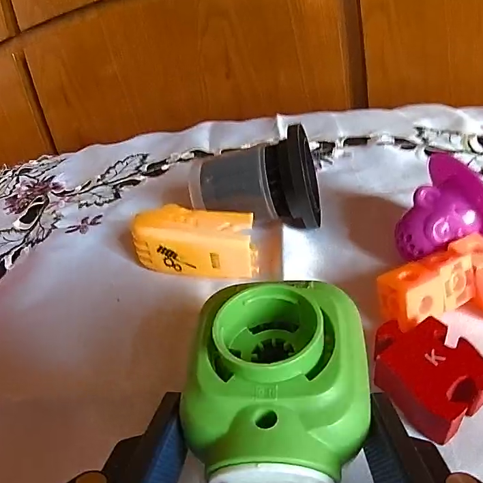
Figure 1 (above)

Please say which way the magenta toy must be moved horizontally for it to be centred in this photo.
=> left
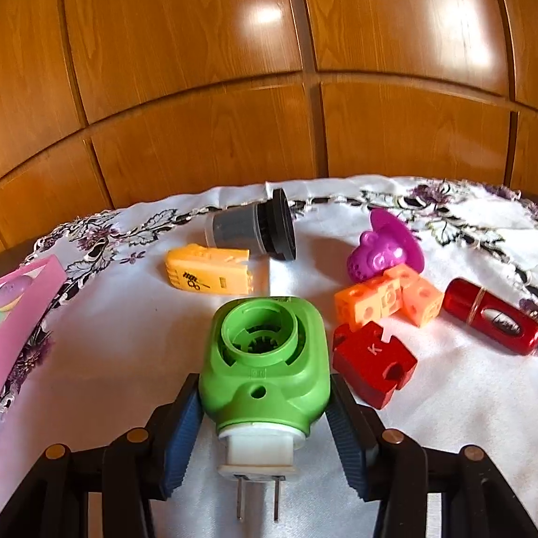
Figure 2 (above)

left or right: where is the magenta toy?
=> right
